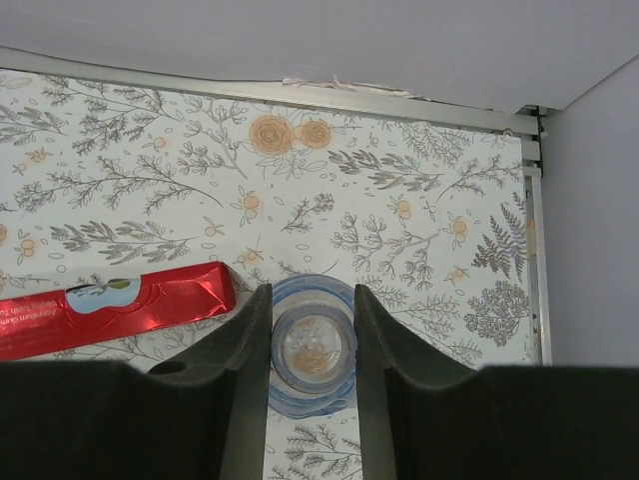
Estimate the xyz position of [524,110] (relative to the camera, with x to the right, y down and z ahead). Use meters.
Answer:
(0.227, -0.148, 0.430)

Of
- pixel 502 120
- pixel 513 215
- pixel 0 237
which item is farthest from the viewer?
pixel 502 120

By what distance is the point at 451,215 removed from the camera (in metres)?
0.370

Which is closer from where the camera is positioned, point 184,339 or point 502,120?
point 184,339

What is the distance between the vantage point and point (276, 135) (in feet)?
1.164

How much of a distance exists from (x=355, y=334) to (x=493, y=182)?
0.317 metres

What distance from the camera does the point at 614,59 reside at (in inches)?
13.29

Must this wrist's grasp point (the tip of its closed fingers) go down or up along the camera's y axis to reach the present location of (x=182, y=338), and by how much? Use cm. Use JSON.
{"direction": "down", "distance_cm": 5.6}

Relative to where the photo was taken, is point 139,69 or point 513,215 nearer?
point 139,69

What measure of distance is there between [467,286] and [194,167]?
0.266m

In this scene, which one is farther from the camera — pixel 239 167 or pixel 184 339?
pixel 239 167

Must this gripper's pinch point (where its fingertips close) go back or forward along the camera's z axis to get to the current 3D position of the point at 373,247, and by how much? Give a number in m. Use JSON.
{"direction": "forward", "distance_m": 0.202}

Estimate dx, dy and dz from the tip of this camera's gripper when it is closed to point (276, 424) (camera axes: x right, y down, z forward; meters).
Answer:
(-0.033, 0.124, 0.161)

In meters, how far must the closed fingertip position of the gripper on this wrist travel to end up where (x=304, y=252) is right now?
0.191

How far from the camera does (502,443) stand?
3.4cm

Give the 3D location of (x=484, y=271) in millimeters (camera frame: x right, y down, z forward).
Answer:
(154, 25, 365)

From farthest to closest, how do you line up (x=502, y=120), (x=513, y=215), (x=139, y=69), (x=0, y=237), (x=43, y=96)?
(x=502, y=120)
(x=513, y=215)
(x=139, y=69)
(x=43, y=96)
(x=0, y=237)

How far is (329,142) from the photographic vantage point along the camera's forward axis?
0.362m

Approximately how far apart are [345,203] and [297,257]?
0.066 m

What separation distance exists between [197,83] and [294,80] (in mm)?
91

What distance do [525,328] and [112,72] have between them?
1.462 feet

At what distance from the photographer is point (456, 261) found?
0.362 metres

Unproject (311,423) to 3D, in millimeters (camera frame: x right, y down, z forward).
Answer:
(-7, 144, 315)

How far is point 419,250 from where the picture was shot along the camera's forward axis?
1.173ft

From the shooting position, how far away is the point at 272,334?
0.394 ft

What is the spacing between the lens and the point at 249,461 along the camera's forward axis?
0.082m

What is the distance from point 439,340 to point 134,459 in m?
0.336
